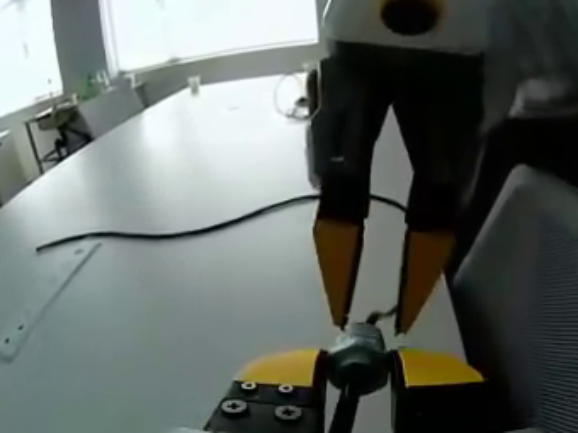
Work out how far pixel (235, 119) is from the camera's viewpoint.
119.6 cm.

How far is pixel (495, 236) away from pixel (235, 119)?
102.3 cm.

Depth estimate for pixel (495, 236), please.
32.1 cm.

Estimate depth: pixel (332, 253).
15.9 cm.

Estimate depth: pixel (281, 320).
39.3 cm.

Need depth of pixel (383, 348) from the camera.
11.9 cm.

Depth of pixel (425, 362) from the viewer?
9.8 cm.

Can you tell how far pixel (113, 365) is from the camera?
35.9 cm.

